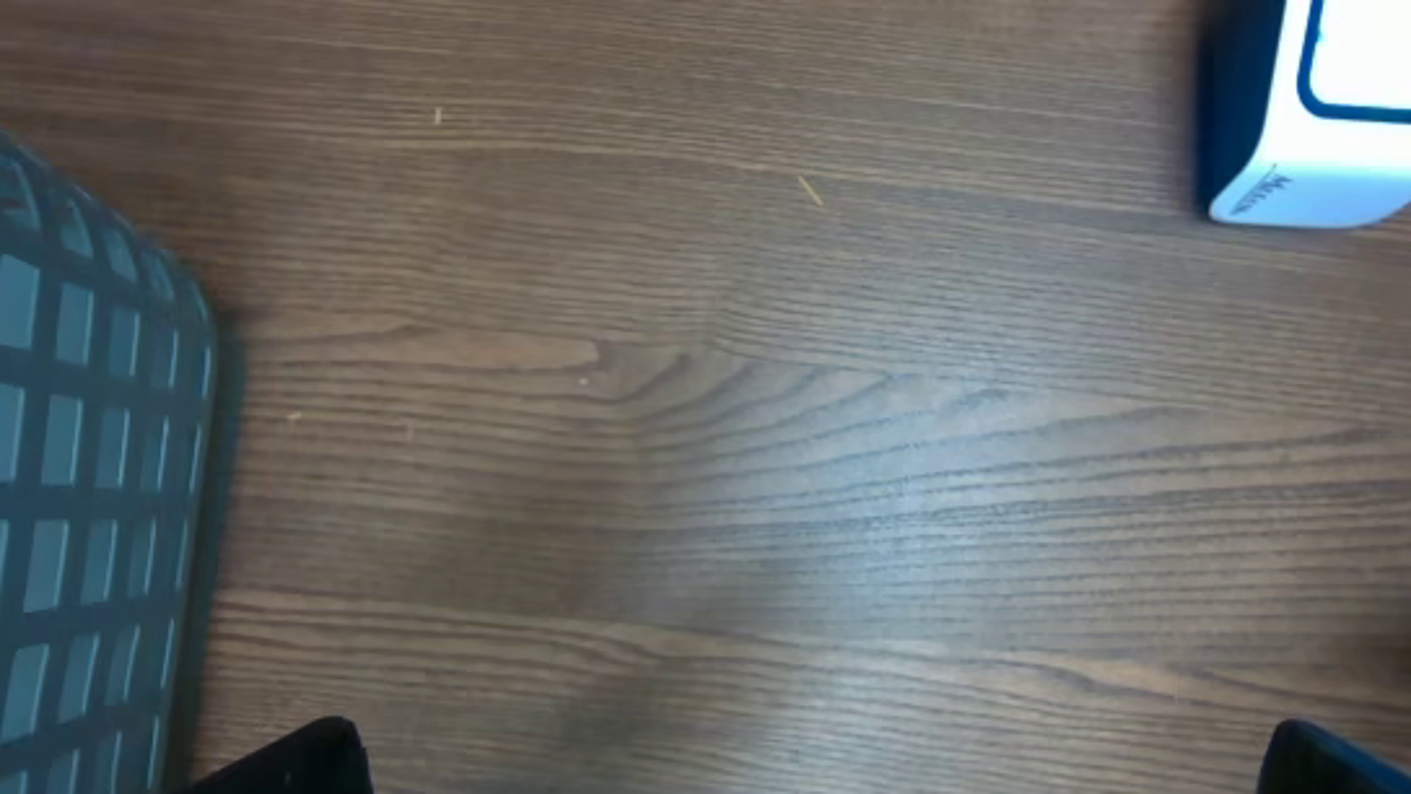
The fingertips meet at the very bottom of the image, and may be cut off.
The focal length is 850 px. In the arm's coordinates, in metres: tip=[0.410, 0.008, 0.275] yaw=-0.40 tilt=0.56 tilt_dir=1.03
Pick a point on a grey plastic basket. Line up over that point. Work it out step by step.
Grey plastic basket: at (92, 328)
Spot straight below the gripper: (744, 608)
Offset right in the image ≈ -0.212 m
Offset up in the image ≈ 0.095 m
Image right, in the arm's axes = (cos(yaw), sin(yaw)) = (cos(-0.40), sin(-0.40)) = (0.921, -0.389)
Image up, in the arm's axes = (-sin(yaw), cos(yaw)) = (0.389, 0.921)
Move = offset right × image right + offset up × image up = -0.212 × (0.921, -0.389) + 0.095 × (0.389, 0.921) = (-0.158, 0.170) m
Goal = tip + move = (0.410, 0.008) + (-0.158, 0.170) = (0.252, 0.178) m
Length of the move = √((-0.158)² + 0.170²) = 0.232 m
Lined up before moving (within 0.02 m)? 0.232 ≥ 0.02, so no
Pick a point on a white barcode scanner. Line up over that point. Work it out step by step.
White barcode scanner: at (1337, 89)
Spot straight below the gripper: (744, 608)
Offset right in the image ≈ 0.241 m
Offset up in the image ≈ 0.217 m
Image right, in the arm's axes = (cos(yaw), sin(yaw)) = (cos(-0.40), sin(-0.40)) = (0.921, -0.389)
Image up, in the arm's axes = (-sin(yaw), cos(yaw)) = (0.389, 0.921)
Move = offset right × image right + offset up × image up = 0.241 × (0.921, -0.389) + 0.217 × (0.389, 0.921) = (0.306, 0.106) m
Goal = tip + move = (0.410, 0.008) + (0.306, 0.106) = (0.716, 0.114) m
Length of the move = √(0.306² + 0.106²) = 0.324 m
Lined up before moving (within 0.02 m)? 0.324 ≥ 0.02, so no
